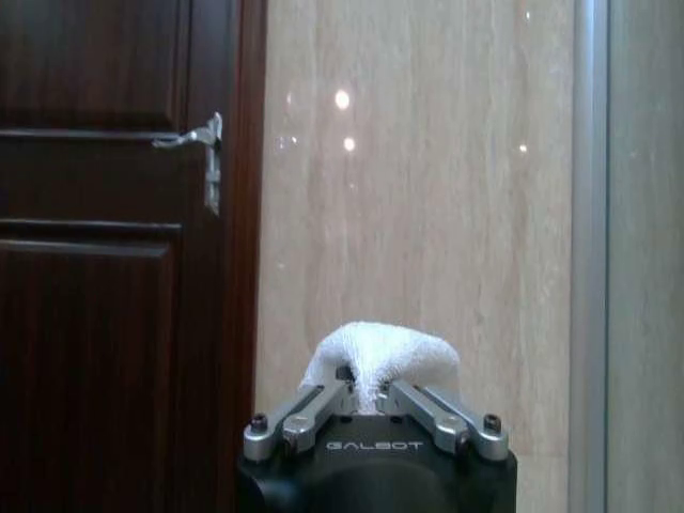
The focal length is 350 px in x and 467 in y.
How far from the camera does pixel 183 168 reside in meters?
0.668

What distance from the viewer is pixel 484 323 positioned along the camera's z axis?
1.789 ft

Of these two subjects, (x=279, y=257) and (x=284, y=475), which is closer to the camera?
(x=284, y=475)

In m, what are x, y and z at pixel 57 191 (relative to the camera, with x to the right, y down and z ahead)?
(-0.574, -0.104, 0.677)

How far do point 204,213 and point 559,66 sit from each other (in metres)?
0.647

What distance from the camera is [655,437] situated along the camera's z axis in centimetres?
52.3

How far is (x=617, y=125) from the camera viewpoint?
1.695 ft

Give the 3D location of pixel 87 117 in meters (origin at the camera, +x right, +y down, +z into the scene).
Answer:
(-0.516, -0.216, 0.680)

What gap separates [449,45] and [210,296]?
53.9 cm

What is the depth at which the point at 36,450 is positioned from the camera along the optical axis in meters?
0.664

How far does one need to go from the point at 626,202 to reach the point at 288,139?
52.6 cm

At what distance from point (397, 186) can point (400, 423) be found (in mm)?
443

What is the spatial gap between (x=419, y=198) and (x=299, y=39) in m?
0.280

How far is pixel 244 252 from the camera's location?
1.777ft

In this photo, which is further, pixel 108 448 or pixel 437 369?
pixel 108 448

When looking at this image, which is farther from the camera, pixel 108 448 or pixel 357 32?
pixel 108 448

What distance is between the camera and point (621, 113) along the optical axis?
51.6 centimetres

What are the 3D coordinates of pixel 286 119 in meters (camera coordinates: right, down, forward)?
(-0.099, -0.176, 0.569)

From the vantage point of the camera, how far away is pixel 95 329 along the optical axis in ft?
2.183

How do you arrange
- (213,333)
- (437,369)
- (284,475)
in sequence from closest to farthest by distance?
1. (284,475)
2. (437,369)
3. (213,333)

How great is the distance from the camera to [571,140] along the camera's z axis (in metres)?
0.550

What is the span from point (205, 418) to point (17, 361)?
1.257 ft

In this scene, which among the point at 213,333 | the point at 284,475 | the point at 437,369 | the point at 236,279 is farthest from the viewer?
the point at 213,333
